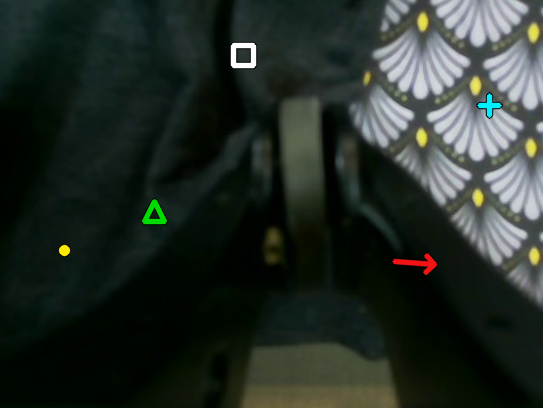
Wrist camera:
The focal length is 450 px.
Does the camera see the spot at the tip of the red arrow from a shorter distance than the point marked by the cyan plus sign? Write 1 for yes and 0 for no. 1
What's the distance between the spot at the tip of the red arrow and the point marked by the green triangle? 10.6 centimetres
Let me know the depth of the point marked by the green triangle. 15.1 centimetres
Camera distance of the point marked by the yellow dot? 15.8 centimetres
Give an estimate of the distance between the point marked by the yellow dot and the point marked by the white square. 8.6 centimetres
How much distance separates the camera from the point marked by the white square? 13.9 centimetres
